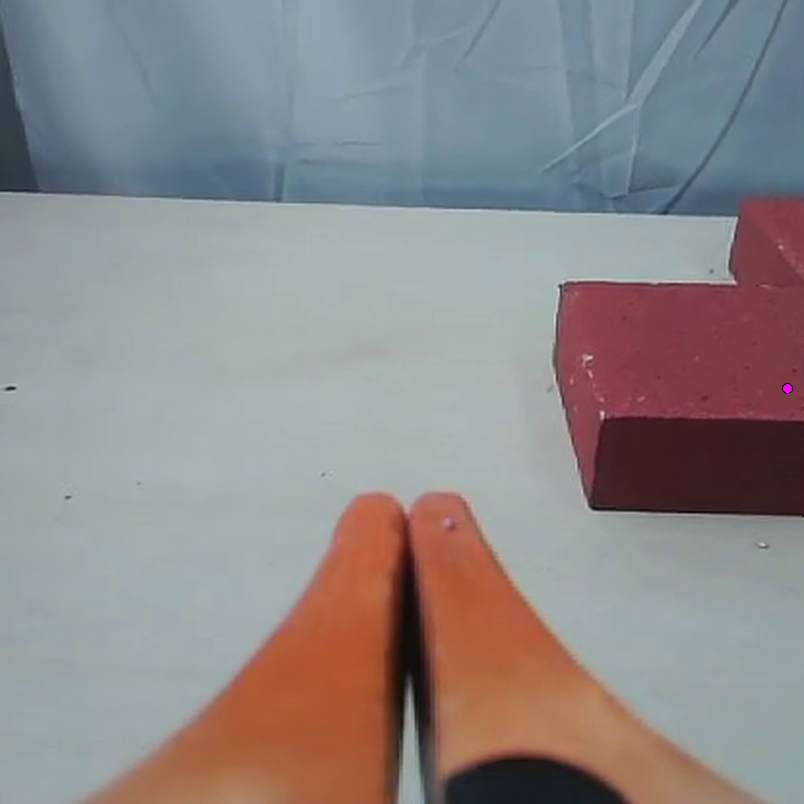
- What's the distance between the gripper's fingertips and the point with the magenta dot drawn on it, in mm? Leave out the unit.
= 327
